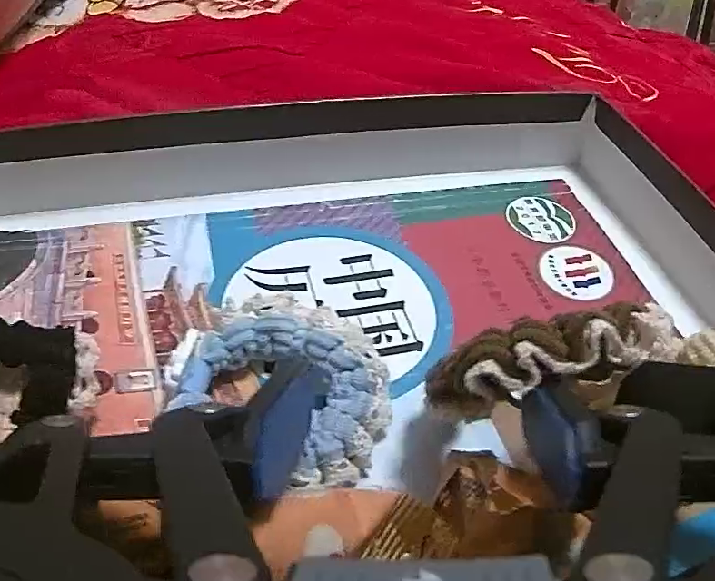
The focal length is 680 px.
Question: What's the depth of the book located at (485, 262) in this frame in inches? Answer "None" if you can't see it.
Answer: 10.1 inches

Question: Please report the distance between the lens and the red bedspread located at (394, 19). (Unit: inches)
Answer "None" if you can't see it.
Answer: 17.8 inches

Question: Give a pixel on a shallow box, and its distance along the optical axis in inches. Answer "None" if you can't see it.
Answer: (613, 144), 11.5 inches

